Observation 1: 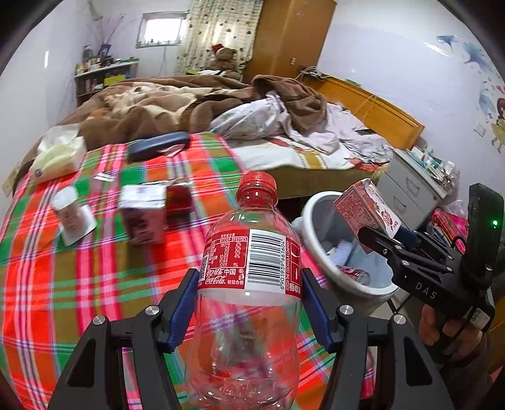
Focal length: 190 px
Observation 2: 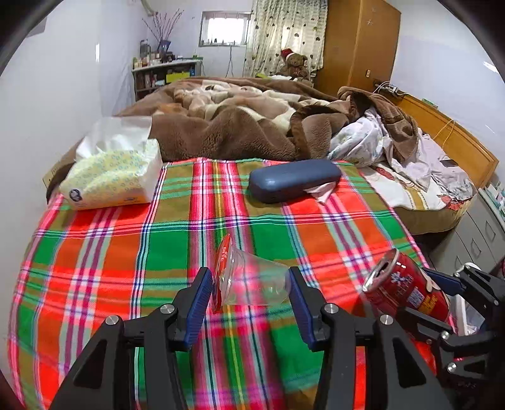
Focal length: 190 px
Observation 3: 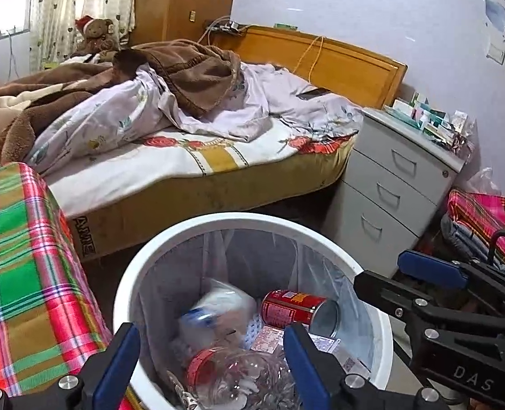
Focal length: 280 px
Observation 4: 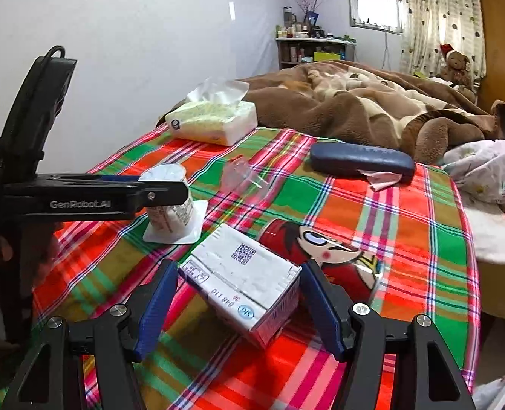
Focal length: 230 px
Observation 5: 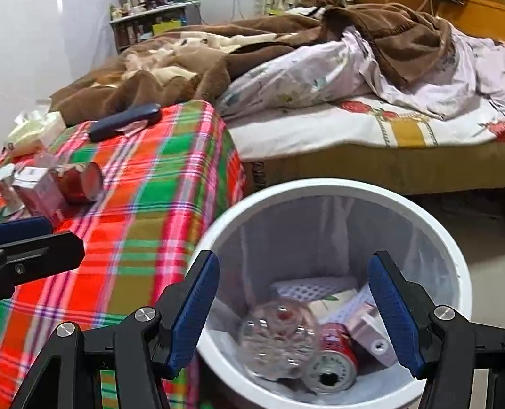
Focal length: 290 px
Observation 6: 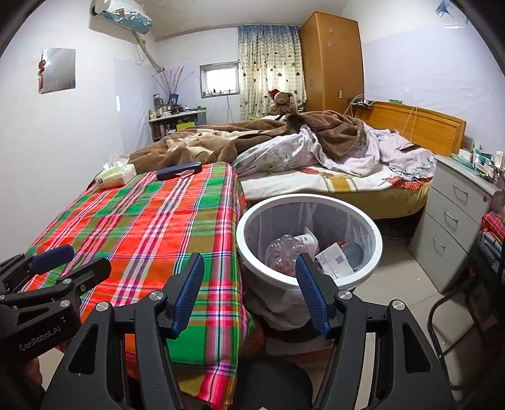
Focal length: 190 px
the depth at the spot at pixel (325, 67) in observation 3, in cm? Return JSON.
{"value_cm": 130.1}
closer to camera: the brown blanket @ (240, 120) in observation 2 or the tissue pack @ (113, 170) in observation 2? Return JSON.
{"value": "tissue pack"}
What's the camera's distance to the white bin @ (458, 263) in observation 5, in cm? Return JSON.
{"value_cm": 19.9}
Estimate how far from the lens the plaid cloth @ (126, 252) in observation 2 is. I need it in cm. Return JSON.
{"value_cm": 16.5}
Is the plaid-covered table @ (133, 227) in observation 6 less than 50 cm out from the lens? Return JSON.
{"value": true}
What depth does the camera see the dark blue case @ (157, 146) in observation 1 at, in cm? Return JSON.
{"value_cm": 34.4}
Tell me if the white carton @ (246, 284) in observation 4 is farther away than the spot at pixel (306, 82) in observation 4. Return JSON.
{"value": false}
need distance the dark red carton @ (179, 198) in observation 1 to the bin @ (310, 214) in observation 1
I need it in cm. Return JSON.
{"value_cm": 20.9}
